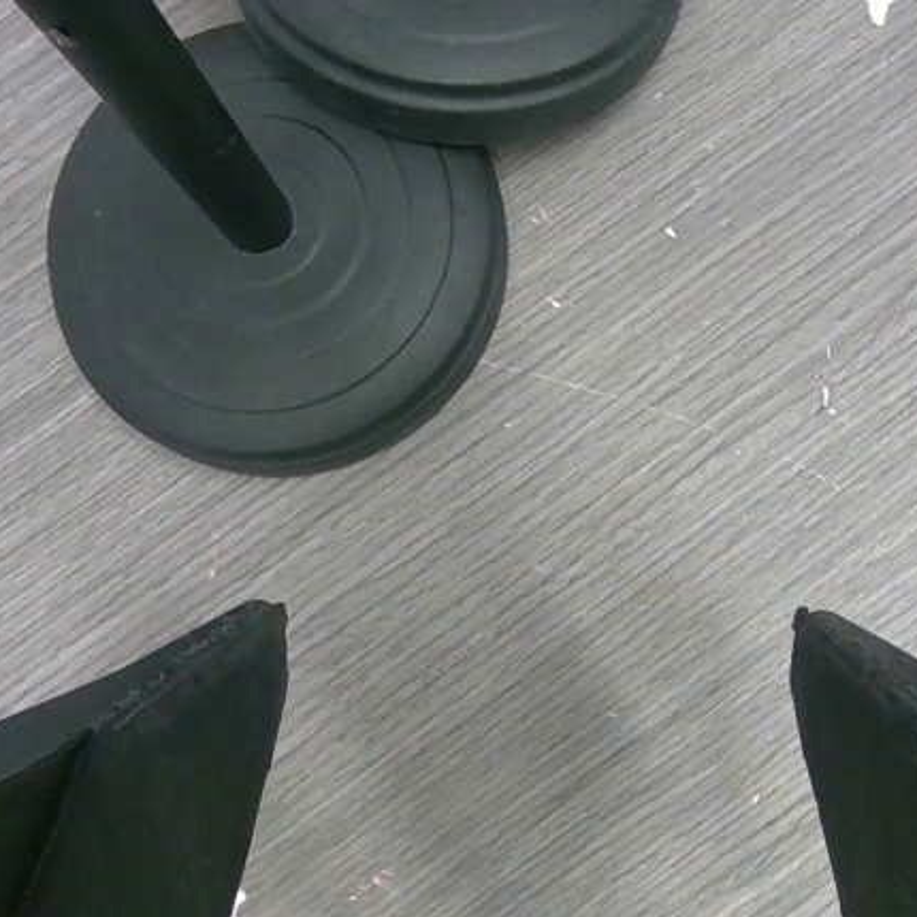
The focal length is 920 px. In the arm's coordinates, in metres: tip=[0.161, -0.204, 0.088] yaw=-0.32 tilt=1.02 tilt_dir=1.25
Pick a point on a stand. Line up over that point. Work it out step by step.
Stand: pixel (455, 73)
Spot straight below the gripper: (539, 635)
Error right in the image ≈ -0.019 m
Error up in the image ≈ 0.123 m
Image right, in the arm's axes = (cos(yaw), sin(yaw)) = (cos(-0.32), sin(-0.32)) = (0.949, -0.315)
Image up, in the arm's axes = (-sin(yaw), cos(yaw)) = (0.315, 0.949)
Move = error right × image right + error up × image up = -0.019 × (0.949, -0.315) + 0.123 × (0.315, 0.949) = (0.021, 0.123) m
Goal = tip + move = (0.161, -0.204) + (0.021, 0.123) = (0.182, -0.081) m
Distance to move = √(0.021² + 0.123²) = 0.125 m
Lined up to begin with (within 0.02 m)? 0.125 ≥ 0.02, so no
